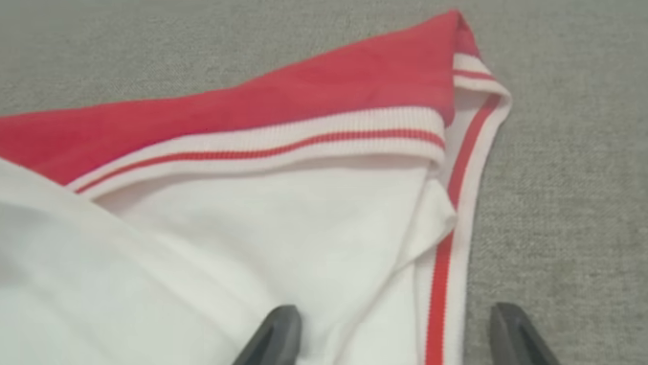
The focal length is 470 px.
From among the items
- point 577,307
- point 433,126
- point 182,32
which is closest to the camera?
point 577,307

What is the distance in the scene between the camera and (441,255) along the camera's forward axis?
0.10 metres

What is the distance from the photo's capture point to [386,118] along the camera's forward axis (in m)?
0.11

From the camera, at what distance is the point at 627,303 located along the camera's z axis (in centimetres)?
8.4

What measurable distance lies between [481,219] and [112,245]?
0.268 feet

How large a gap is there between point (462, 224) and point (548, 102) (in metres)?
0.05

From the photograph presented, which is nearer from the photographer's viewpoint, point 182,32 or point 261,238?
point 261,238

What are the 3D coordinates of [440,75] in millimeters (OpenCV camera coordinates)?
(30, -27, 122)

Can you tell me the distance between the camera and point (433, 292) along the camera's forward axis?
0.307 ft

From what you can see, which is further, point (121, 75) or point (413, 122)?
point (121, 75)

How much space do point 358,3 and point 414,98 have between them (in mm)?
120

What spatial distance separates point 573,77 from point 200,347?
0.13m

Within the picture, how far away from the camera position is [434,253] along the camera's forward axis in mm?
100

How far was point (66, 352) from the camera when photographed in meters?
0.09

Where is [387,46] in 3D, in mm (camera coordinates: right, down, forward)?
(18, -38, 137)

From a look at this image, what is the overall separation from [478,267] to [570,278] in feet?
0.06

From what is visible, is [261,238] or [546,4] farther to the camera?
[546,4]

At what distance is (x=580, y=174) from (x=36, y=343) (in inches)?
4.90

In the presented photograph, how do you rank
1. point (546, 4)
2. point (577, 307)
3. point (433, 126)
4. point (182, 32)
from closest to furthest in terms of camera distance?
point (577, 307) → point (433, 126) → point (546, 4) → point (182, 32)

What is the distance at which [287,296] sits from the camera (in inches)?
3.92

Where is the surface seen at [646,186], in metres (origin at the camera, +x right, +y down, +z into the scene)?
(0.076, 0.000, 0.103)

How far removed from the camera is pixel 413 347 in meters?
0.09

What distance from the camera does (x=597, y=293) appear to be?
0.09m
